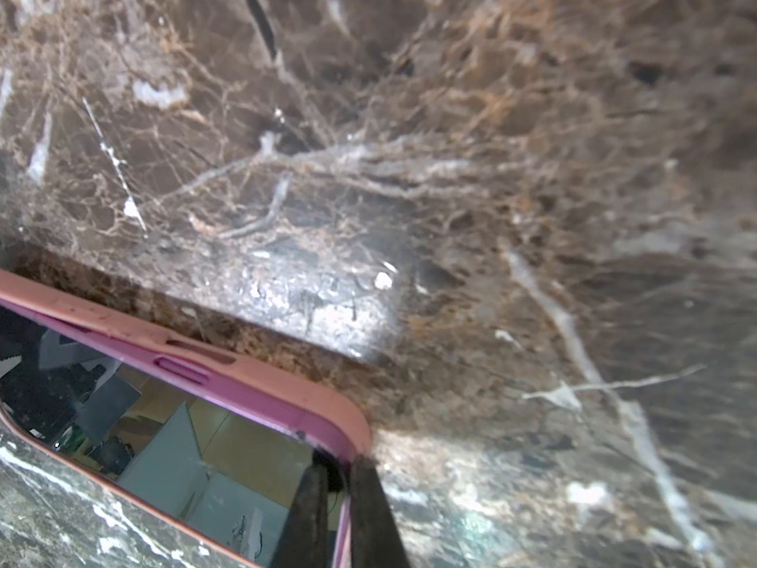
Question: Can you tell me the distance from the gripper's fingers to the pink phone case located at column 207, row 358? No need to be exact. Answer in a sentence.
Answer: The gap is 2 inches.

